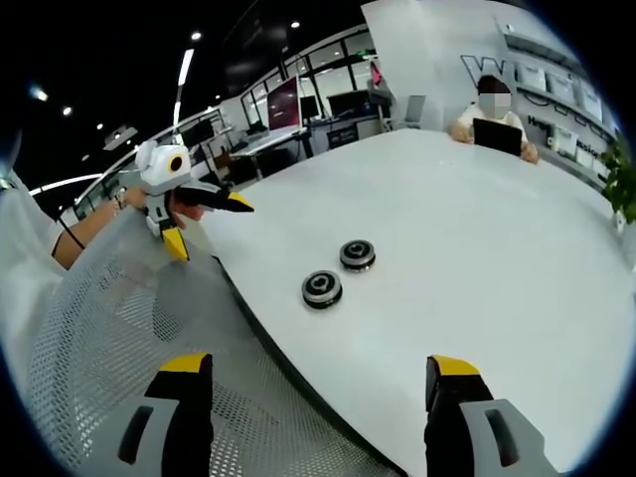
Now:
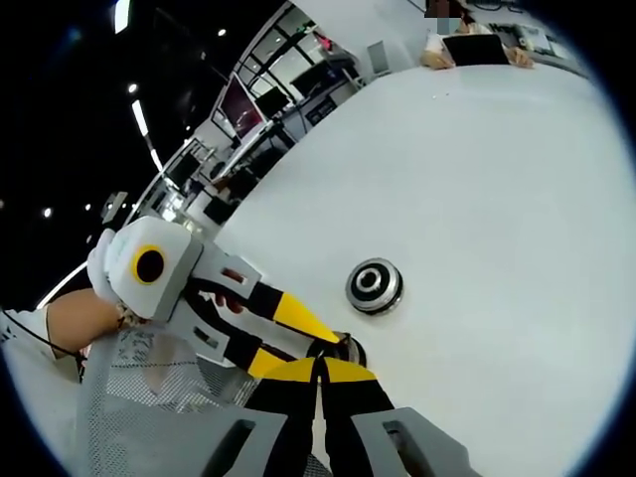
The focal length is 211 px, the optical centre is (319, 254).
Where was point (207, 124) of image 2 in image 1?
[235, 101]
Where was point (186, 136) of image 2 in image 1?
[212, 103]
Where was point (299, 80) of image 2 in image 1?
[336, 99]
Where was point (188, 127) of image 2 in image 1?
[218, 96]
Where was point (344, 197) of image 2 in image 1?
[347, 205]
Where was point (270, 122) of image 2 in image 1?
[305, 128]
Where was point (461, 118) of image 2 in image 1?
[451, 184]
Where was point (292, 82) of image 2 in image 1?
[329, 98]
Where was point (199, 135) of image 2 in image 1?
[223, 108]
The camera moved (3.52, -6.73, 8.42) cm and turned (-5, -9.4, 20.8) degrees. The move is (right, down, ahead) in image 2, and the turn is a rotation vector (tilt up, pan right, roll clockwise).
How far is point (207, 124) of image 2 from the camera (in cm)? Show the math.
In image 1: (235, 101)
Lens distortion: too large to triangulate
Estimated depth ≈ 386.7 cm
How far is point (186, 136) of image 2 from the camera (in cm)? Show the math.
In image 1: (212, 103)
Lens distortion: too large to triangulate
Estimated depth ≈ 372.3 cm
